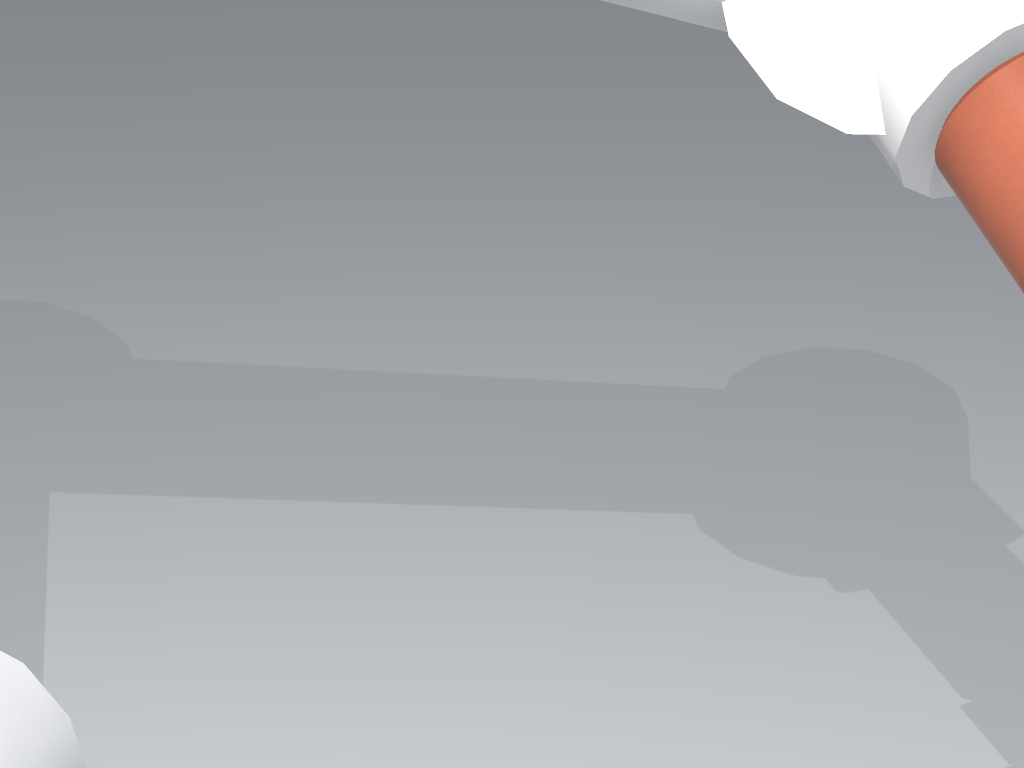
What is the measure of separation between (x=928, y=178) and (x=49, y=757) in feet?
1.053

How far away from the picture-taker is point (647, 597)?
3.322ft

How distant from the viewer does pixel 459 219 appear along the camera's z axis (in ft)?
6.390

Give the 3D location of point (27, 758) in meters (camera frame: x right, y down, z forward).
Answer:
(-0.147, 0.114, 0.561)

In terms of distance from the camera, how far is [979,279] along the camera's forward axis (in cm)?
168.4

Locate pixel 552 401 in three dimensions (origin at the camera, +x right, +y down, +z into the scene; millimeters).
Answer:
(30, 13, 1348)

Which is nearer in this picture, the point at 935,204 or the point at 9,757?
the point at 9,757

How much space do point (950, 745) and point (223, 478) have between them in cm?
53.3

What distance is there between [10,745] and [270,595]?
462 millimetres

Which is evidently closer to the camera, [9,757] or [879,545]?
[9,757]

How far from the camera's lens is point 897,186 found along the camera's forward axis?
2.097 meters

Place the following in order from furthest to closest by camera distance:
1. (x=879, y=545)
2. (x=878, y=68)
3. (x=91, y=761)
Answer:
1. (x=879, y=545)
2. (x=91, y=761)
3. (x=878, y=68)

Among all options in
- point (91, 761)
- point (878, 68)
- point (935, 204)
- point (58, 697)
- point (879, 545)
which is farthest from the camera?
point (935, 204)

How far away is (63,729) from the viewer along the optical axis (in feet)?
1.910

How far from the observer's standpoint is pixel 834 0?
521 mm

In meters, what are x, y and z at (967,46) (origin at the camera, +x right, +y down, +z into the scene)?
(0.124, -0.092, 0.502)

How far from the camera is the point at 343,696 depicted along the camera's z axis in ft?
2.961

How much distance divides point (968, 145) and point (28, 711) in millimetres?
330

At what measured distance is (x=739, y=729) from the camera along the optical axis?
867 mm

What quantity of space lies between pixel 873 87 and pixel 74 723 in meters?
0.531

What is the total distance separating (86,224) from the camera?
1.939 metres

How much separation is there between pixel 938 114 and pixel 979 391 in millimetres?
878

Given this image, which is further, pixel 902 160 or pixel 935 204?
pixel 935 204
